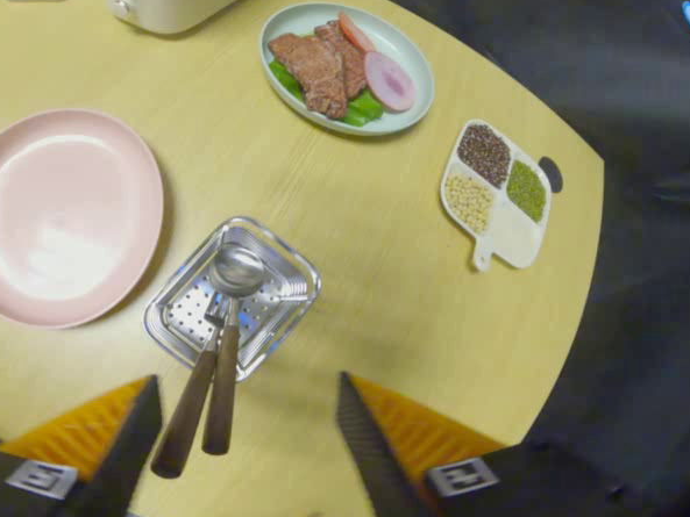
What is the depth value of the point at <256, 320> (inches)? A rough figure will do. 12 in
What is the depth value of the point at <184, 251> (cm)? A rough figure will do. 30 cm
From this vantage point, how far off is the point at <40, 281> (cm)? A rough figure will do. 24 cm
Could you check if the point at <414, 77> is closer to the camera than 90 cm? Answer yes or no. Yes
